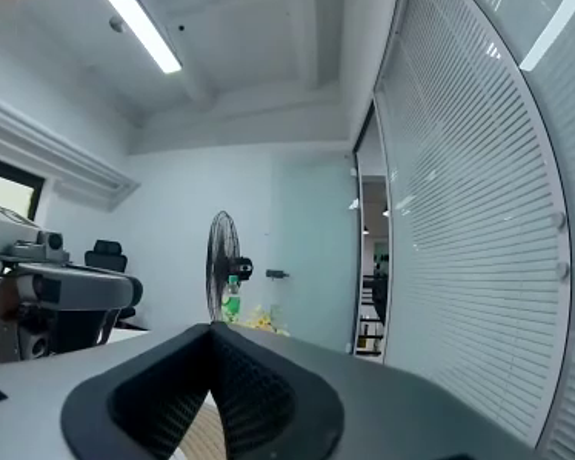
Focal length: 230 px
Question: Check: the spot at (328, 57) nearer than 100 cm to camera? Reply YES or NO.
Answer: NO

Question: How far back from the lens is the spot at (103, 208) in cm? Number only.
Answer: 253

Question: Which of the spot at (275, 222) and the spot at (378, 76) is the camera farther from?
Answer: spot at (275, 222)

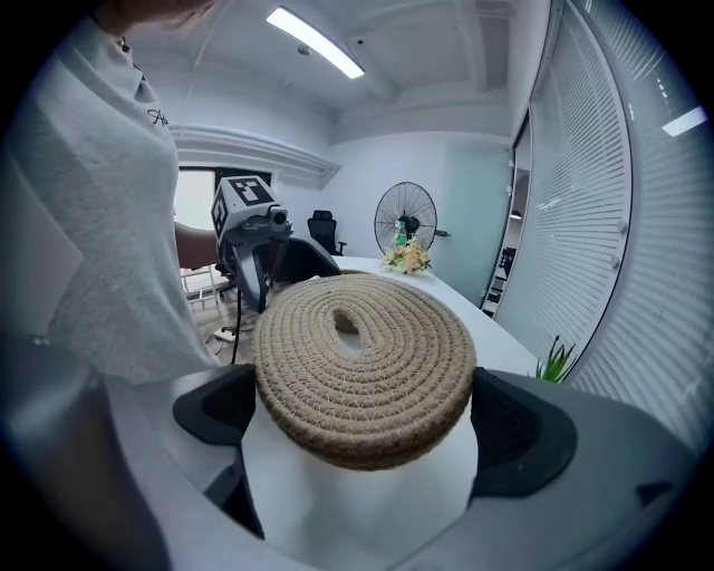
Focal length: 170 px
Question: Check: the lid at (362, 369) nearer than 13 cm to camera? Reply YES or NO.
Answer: YES

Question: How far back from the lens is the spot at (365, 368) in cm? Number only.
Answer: 8

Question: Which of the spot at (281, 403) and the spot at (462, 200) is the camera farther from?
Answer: spot at (462, 200)

